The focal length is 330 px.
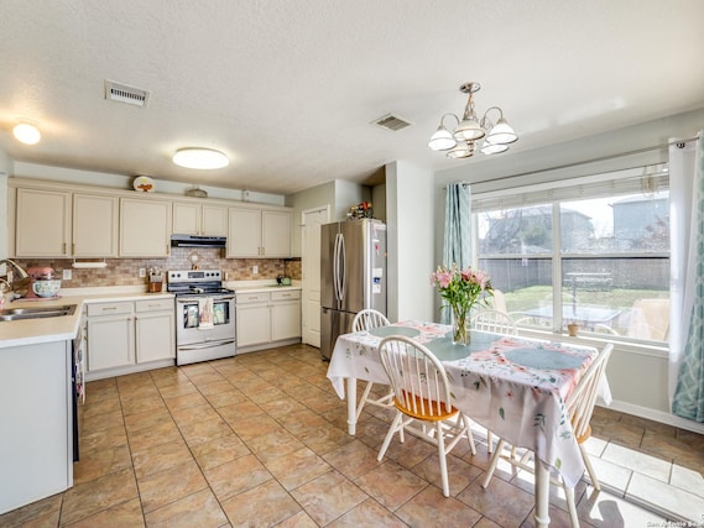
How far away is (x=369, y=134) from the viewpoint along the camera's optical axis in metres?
3.02

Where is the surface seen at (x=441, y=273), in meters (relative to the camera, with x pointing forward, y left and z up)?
(2.22, -0.60, -0.07)

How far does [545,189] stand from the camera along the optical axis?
133 inches

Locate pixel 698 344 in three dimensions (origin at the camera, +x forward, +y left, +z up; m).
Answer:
(2.45, -2.59, -0.60)

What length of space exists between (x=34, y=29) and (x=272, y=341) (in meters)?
4.12

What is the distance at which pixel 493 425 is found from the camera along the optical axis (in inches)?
64.9

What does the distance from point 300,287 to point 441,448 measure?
3.66 m

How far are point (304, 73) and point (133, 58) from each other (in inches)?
37.6

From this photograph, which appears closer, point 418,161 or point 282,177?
point 418,161

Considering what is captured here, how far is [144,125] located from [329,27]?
2009mm

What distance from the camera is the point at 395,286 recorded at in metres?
3.87

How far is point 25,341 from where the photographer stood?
184 cm

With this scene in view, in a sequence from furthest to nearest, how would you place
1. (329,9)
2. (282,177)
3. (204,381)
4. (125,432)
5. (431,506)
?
(282,177)
(204,381)
(125,432)
(431,506)
(329,9)

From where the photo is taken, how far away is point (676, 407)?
2.57 meters

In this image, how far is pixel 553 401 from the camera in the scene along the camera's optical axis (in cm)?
145

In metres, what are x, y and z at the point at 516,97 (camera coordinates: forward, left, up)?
(2.33, -1.16, 1.18)

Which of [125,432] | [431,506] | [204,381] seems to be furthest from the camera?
[204,381]

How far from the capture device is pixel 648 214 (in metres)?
2.85

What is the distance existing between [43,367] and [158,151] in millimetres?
2361

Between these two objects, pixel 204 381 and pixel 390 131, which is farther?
pixel 204 381

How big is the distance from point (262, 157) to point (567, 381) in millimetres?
3408

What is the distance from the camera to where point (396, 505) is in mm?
1810

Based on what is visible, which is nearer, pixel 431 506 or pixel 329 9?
pixel 329 9
